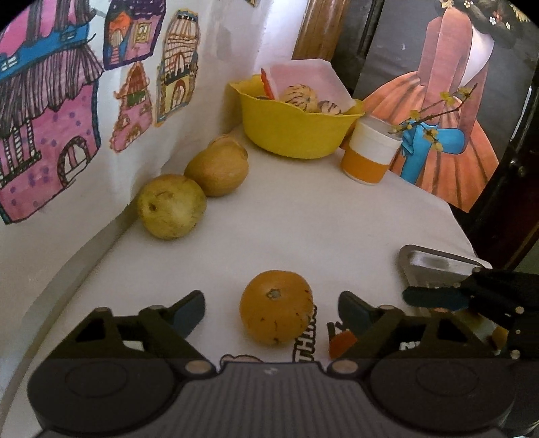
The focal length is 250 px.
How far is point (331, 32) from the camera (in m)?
0.350
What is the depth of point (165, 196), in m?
0.167
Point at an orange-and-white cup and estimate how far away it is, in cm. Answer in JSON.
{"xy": [373, 146], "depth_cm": 34.4}
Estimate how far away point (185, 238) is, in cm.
20.5
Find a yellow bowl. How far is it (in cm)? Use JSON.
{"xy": [283, 129], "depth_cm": 31.8}
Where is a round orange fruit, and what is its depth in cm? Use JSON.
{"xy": [276, 305], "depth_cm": 13.3}
